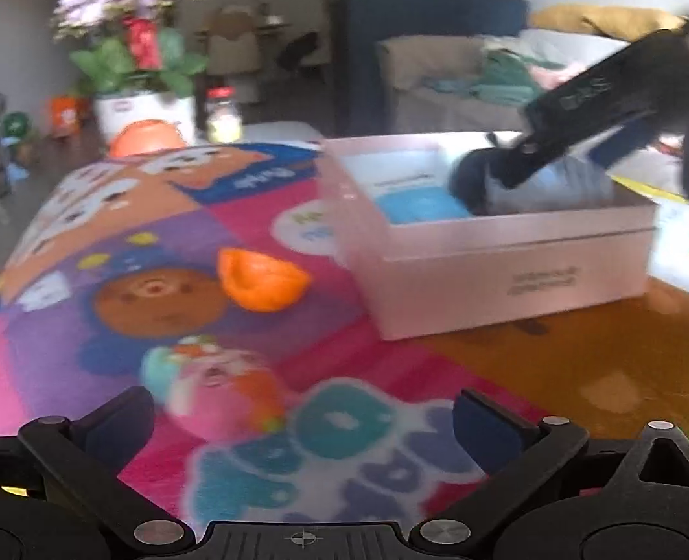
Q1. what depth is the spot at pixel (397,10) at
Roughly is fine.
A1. 199 centimeters

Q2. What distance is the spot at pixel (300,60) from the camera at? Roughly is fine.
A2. 387 centimeters

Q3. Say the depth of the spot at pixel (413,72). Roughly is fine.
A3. 191 centimeters

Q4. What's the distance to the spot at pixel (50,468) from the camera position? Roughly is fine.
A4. 7 centimeters

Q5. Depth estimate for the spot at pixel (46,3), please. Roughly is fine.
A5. 306 centimeters

